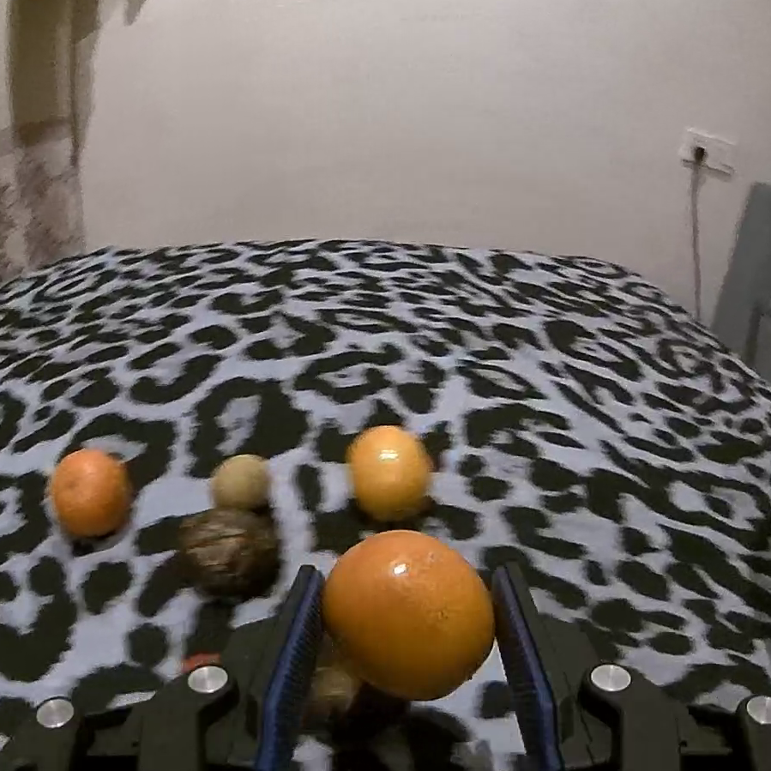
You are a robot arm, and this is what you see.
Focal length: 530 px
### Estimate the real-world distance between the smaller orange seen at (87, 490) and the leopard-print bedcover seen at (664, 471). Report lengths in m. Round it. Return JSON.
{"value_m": 0.30}

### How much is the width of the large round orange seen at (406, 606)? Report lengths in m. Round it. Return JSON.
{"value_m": 0.03}

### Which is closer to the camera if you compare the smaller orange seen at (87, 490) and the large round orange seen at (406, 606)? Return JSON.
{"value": "large round orange"}

